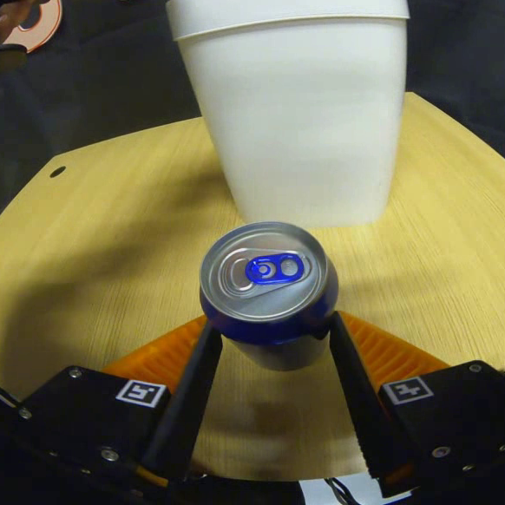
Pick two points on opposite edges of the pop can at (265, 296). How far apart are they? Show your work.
True size ≈ 5.5 cm
Edge pixels: (200, 296), (337, 296)
Apparent size = 337 - 200 = 137 px
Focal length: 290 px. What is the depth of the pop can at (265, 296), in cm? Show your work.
Depth = focal length · true size / apparent size = 290 · 5.5 / 137 = 11.6 cm
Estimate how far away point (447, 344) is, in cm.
14.3
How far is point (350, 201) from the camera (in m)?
0.226
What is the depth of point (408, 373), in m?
0.078
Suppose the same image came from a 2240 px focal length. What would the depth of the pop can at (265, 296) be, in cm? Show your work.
Depth = focal length · true size / apparent size = 2240 · 5.5 / 137 = 89.9 cm
